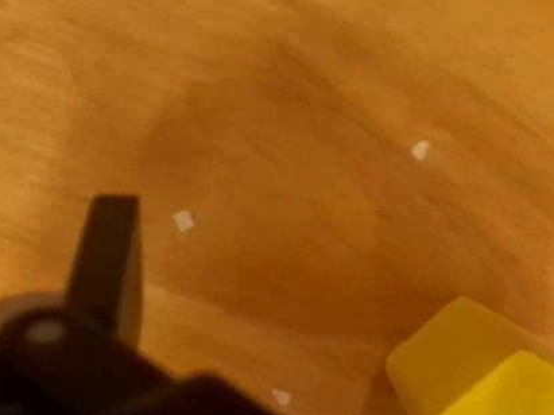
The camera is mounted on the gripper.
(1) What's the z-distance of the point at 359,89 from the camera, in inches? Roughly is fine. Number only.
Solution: 10
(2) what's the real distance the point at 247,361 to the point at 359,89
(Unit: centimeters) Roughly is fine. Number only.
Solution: 7
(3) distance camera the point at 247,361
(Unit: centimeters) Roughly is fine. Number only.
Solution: 25
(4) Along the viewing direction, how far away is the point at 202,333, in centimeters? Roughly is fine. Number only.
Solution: 25
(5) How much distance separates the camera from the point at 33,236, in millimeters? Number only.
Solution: 239
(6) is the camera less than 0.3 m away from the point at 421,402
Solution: yep
